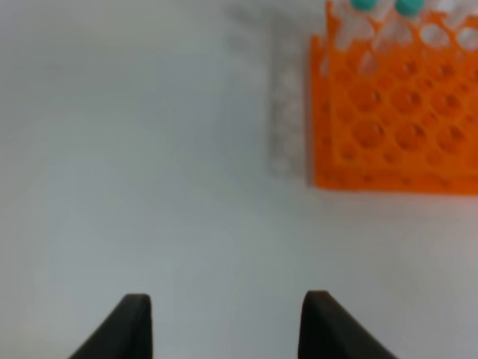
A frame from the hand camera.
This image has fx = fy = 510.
Depth to the test tube rack near column 398, row 108, please. I need it in inches. Number only. 17.9
I need to center on the test tube rack near column 398, row 108. Shift left or right? right
